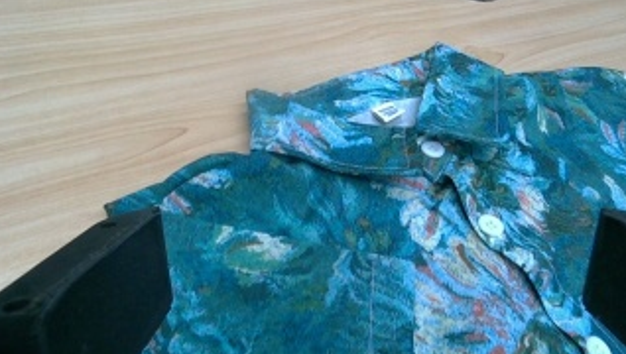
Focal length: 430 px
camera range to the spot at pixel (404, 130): 23.2 centimeters
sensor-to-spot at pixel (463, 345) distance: 16.4 centimeters
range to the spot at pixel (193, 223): 17.9 centimeters
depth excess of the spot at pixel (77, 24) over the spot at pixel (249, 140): 4.6 centimeters
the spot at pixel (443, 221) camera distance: 20.6 centimeters
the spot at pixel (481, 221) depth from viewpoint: 20.4 centimeters
